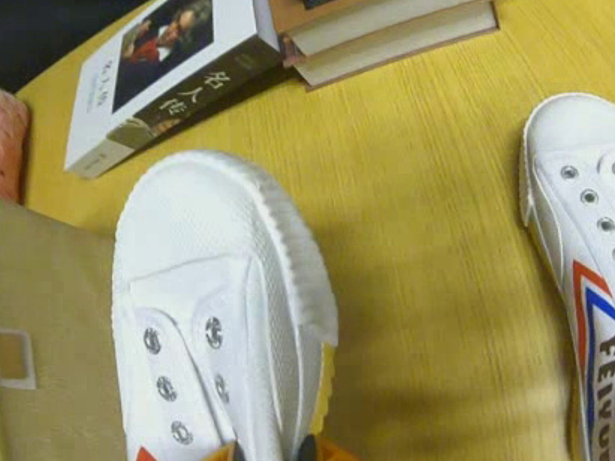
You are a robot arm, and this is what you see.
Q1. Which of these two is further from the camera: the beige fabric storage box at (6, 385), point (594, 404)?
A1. beige fabric storage box at (6, 385)

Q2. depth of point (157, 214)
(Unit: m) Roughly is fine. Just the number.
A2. 0.17

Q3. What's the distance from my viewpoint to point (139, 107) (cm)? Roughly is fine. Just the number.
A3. 42

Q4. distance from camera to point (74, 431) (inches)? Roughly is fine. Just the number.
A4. 10

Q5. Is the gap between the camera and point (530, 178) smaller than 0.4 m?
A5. yes

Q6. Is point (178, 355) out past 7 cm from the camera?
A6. yes

